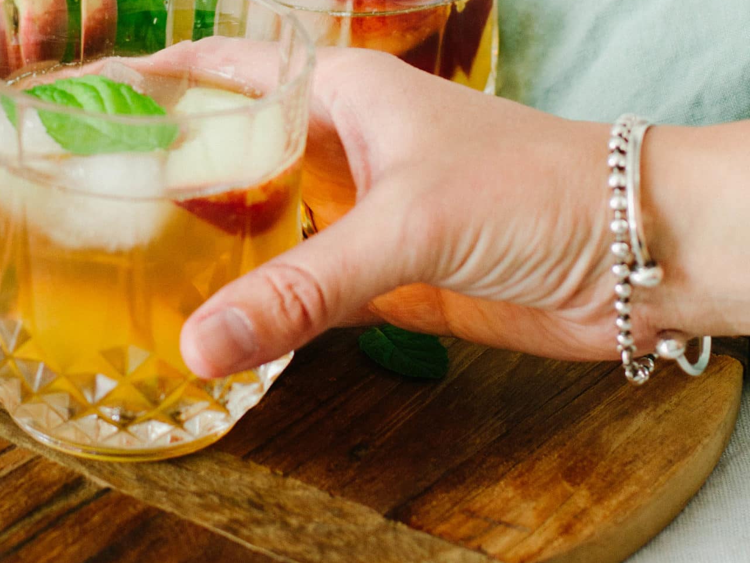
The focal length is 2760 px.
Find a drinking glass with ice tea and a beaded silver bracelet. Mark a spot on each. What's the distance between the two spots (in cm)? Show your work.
Drinking glass with ice tea: at (121, 197), depth ≈ 60.1 cm
Beaded silver bracelet: at (638, 257), depth ≈ 63.0 cm
Gap in the image plane ≈ 11.9 cm
Depth gap = 63.0 - 60.1 = 2.9 cm
Distance = sqrt(gap in the image plane^2 + depth gap^2) = sqrt(11.9^2 + 2.9^2) = 12.2 cm
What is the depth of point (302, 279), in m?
0.604
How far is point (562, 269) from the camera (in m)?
0.635
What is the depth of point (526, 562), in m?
0.611
